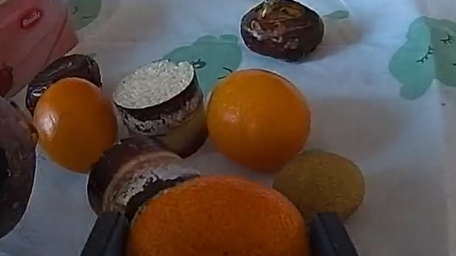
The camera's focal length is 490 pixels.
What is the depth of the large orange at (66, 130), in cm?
19.5
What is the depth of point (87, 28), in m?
0.306
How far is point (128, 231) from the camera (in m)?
0.116
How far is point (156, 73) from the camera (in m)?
0.193
